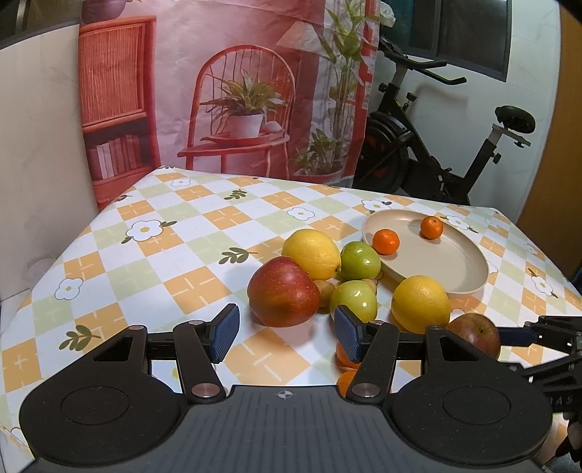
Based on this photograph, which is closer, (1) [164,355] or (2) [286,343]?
(1) [164,355]

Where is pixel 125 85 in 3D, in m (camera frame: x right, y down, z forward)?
(-0.424, -0.424, 0.536)

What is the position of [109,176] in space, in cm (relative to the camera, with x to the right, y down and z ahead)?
(-49.9, -19.5, 63.7)

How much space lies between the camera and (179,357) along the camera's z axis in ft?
0.249

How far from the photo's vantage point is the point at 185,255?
1.045ft

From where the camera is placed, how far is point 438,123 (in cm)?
128.1

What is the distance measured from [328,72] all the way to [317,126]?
249mm

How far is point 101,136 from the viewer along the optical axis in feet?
1.853

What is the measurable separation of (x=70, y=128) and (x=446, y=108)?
5.901 ft

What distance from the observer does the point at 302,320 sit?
0.733 ft

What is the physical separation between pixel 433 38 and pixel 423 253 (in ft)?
5.526

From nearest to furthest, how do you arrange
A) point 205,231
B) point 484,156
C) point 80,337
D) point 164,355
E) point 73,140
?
point 164,355 < point 80,337 < point 205,231 < point 73,140 < point 484,156

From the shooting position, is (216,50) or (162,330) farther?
(216,50)

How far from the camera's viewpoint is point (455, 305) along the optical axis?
0.282m

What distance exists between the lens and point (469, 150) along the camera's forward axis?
3.901ft

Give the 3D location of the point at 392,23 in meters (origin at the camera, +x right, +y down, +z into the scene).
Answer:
(0.694, -1.448, 1.223)

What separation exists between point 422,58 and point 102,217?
1.775 metres

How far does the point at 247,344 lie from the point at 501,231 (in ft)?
1.891

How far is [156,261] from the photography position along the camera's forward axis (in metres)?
0.303

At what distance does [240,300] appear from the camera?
26.9cm

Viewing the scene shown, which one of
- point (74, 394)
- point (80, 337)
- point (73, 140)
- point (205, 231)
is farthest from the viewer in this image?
point (73, 140)

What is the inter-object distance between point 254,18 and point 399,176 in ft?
3.465

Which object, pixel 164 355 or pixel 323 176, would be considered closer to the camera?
pixel 164 355
